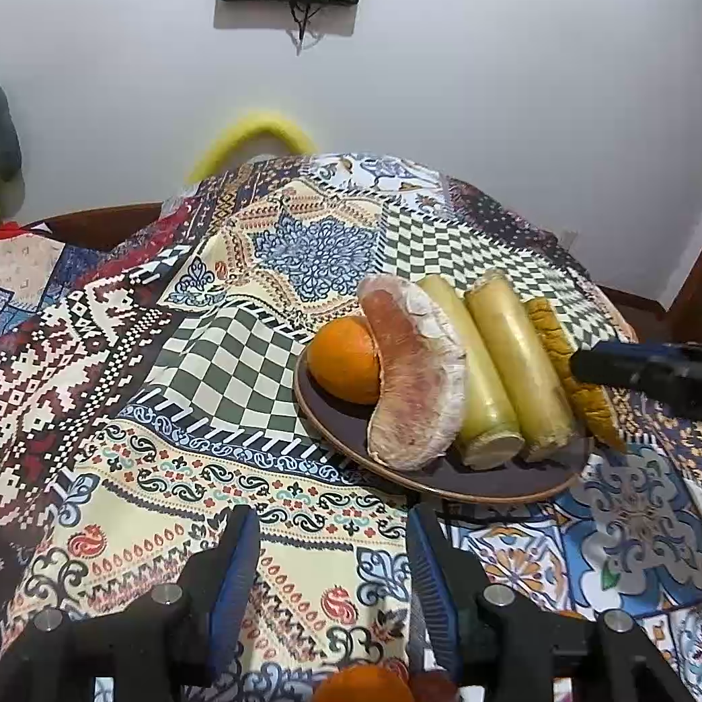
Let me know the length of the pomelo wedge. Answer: 4 in
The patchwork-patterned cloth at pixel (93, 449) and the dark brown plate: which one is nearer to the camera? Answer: The patchwork-patterned cloth
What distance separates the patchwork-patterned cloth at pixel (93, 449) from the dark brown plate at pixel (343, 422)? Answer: 5 in
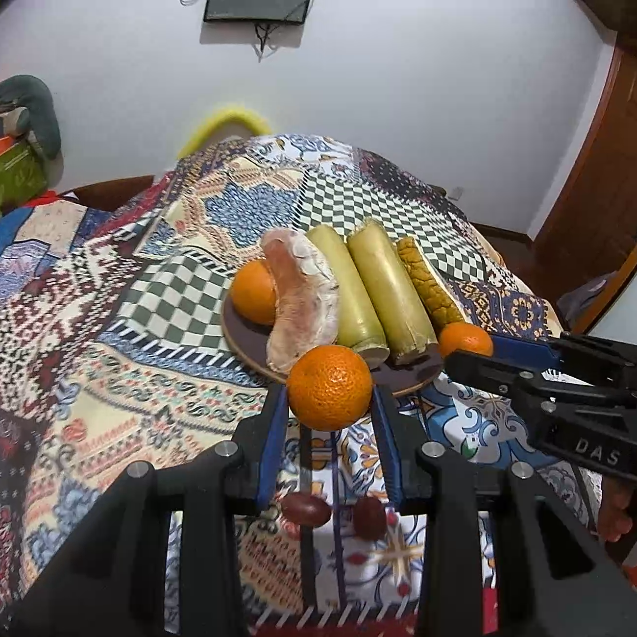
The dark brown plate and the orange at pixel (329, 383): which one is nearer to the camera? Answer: The orange
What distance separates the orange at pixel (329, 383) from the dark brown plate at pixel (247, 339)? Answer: 5 in
